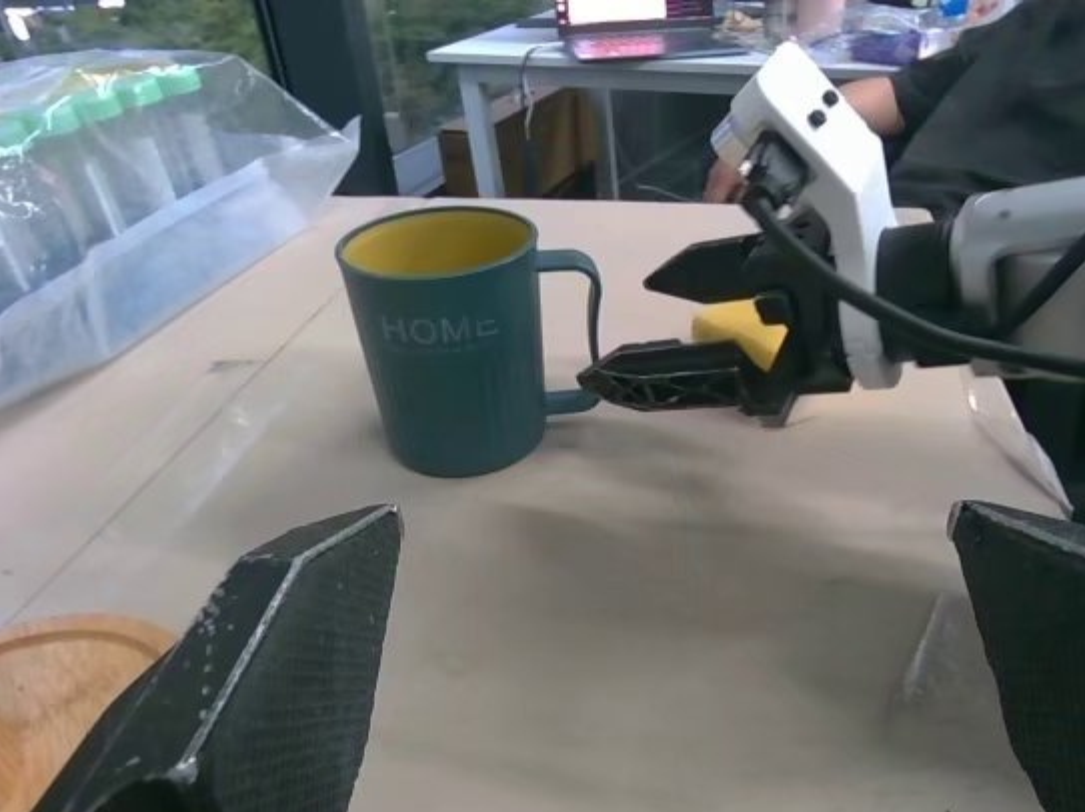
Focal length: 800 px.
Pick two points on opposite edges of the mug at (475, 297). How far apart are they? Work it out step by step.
True size ~ 11.1 cm
Endpoints: (450, 207), (521, 459)
Size in pixels = sqrt((521 - 450)**2 + (459 - 207)**2) = 262 px
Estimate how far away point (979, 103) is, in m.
0.89
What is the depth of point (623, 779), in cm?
22.4
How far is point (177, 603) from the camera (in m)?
0.29
